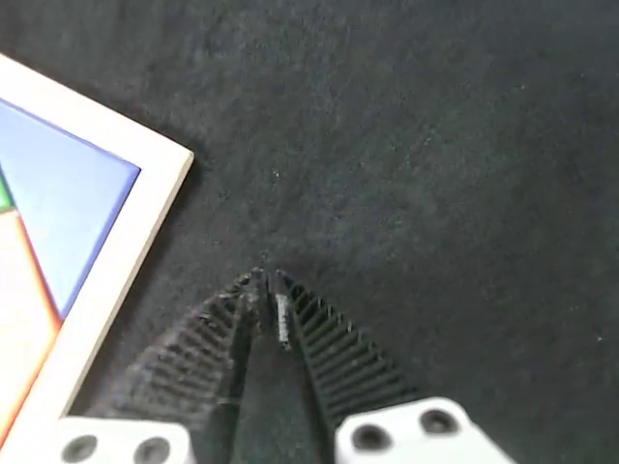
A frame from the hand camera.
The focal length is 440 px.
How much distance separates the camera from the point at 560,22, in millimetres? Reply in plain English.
Approximately 135 millimetres.
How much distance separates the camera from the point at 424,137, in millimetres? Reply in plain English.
Approximately 135 millimetres.
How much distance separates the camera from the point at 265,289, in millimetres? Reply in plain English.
Approximately 131 millimetres.
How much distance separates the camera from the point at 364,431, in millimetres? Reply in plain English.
Approximately 77 millimetres.
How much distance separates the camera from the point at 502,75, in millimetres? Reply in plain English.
Approximately 135 millimetres.
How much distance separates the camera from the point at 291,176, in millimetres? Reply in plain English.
Approximately 133 millimetres.
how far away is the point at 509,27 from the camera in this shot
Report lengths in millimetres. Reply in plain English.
Depth: 134 millimetres.
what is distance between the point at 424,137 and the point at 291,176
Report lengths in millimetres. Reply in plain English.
They're about 42 millimetres apart.
